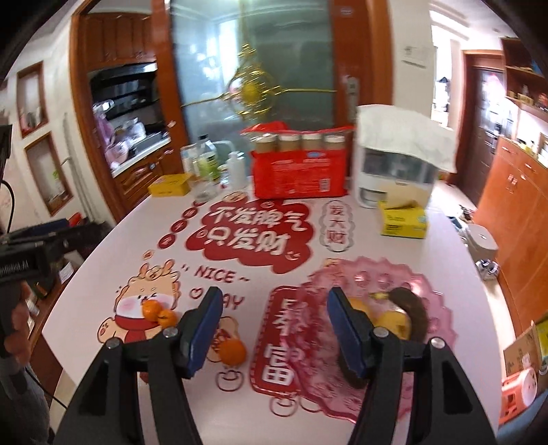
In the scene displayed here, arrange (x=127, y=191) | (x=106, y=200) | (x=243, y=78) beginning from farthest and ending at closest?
(x=127, y=191) → (x=106, y=200) → (x=243, y=78)

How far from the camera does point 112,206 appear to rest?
45.61 inches

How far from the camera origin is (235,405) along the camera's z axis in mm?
231

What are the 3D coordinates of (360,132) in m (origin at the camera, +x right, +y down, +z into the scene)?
(0.205, -0.246, 0.427)

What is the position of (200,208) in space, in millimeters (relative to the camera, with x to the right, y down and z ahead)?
(-239, -86, 642)

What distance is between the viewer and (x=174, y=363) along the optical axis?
5.5 cm

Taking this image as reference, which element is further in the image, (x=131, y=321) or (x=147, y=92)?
(x=147, y=92)

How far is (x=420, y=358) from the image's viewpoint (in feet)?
0.188

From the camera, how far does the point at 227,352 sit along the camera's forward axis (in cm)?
27.0

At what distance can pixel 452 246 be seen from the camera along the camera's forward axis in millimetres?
425

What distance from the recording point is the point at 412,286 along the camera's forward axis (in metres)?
0.305

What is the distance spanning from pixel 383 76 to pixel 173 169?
6.266 ft

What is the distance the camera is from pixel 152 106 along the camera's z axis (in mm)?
1819

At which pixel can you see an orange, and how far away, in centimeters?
(233,350), 27.2 centimeters

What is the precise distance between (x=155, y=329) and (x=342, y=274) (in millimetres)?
366

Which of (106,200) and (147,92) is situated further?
(147,92)

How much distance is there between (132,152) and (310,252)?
1656 mm

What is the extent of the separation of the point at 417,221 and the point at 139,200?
178.9 centimetres

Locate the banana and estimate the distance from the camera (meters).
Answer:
(413, 310), 0.268 meters
